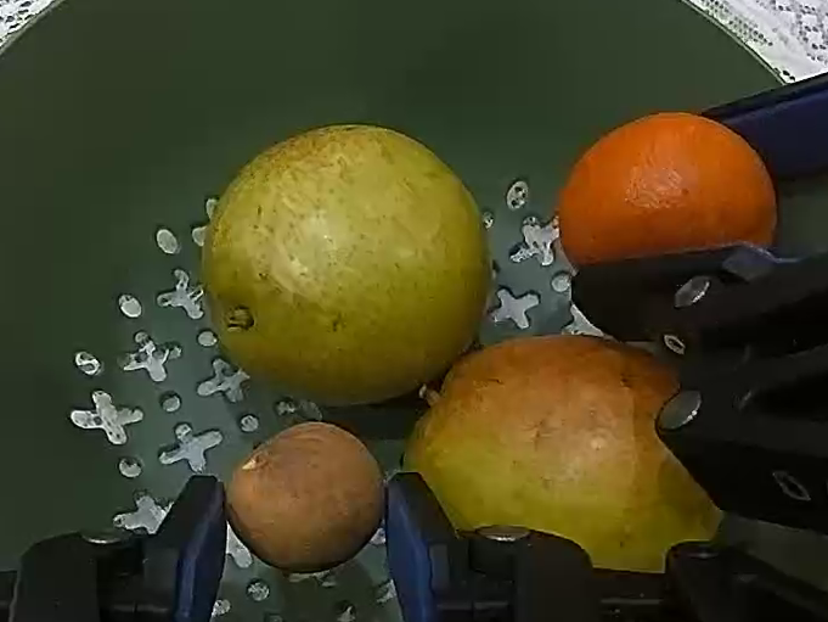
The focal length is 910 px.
If the image were spun a whole turn in its own plane, would the orange mandarin at (669, 185) lie to the right or left of the small brown round fruit at (305, 498)?
=> right
Would a gripper starting at the right edge of the image have more or less risk of hitting the yellow-orange fruit at (541, 441) than one at the left edge?
=> more
Between the claim that the yellow-orange fruit at (541, 441) is further left than the small brown round fruit at (305, 498) and the claim that the small brown round fruit at (305, 498) is further left than the yellow-orange fruit at (541, 441), which is mistaken, the second claim or the first claim?
=> the first claim
To describe the large yellow-green fruit at (345, 265) compared to the small brown round fruit at (305, 498) in real life, which word is accurate, bigger or smaller?
=> bigger
Sweeping across the picture rightward, which of the orange mandarin at (669, 185) or the large yellow-green fruit at (345, 265) gets touched last?
=> the orange mandarin
